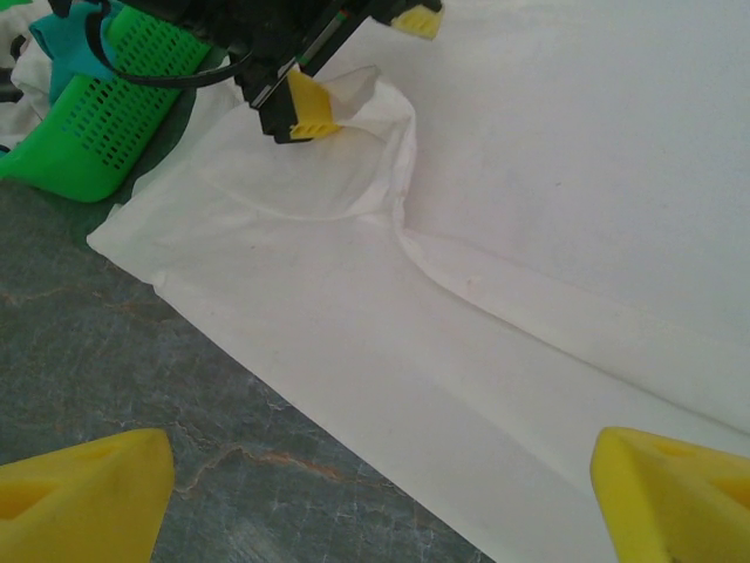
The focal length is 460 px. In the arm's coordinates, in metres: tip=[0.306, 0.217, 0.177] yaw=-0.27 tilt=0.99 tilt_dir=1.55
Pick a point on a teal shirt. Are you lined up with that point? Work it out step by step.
Teal shirt: at (65, 35)
Spot straight below the gripper: (495, 490)
Offset right in the picture ≈ -0.272 m
Offset up in the picture ≈ 0.320 m
Picture right, in the arm's axes = (cos(yaw), sin(yaw)) = (cos(-0.27), sin(-0.27)) = (0.964, -0.267)
Picture up, in the arm's axes = (-sin(yaw), cos(yaw)) = (0.267, 0.964)
Move = offset right · picture right + offset up · picture up = -0.272 · (0.964, -0.267) + 0.320 · (0.267, 0.964) = (-0.177, 0.381) m
New position = tip + move = (0.306, 0.217) + (-0.177, 0.381) = (0.129, 0.598) m
Length of the move = √((-0.177)² + 0.381²) = 0.420 m
Lined up (within 0.02 m)? 0.420 ≥ 0.02, so no
